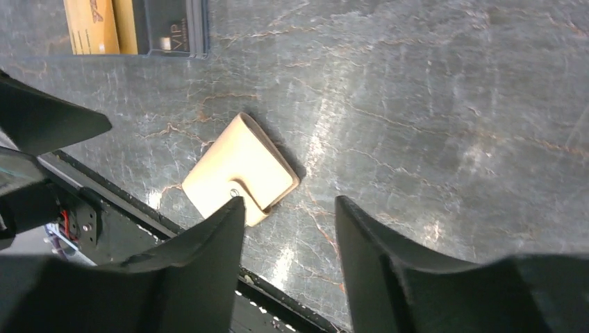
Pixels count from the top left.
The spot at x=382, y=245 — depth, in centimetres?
8.4
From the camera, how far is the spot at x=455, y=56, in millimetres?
184
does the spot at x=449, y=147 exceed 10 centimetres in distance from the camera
yes
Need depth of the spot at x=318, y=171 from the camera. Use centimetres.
24.6
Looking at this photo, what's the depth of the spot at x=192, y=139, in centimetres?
30.2
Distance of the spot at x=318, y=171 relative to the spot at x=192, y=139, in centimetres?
13.8
